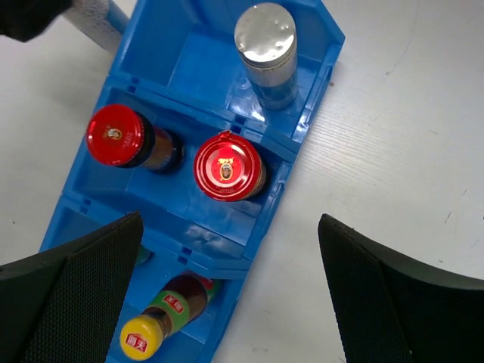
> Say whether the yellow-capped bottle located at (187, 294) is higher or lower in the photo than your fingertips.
lower
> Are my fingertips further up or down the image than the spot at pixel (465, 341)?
up
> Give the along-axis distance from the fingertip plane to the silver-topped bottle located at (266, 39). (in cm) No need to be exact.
19 centimeters
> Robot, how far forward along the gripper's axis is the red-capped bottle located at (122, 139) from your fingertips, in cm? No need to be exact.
15 centimeters
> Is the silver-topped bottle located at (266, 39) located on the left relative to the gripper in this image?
nope
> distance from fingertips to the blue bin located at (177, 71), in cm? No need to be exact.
37 centimeters
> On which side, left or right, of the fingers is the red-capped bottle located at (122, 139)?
left
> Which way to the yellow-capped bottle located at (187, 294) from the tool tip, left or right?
left
